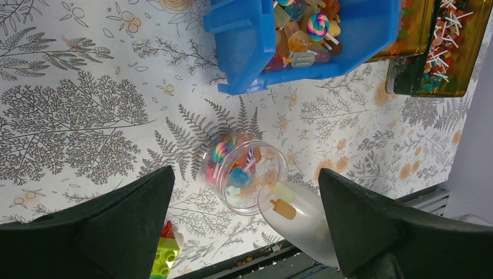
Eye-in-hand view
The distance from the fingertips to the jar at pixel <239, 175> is 13.7 centimetres.
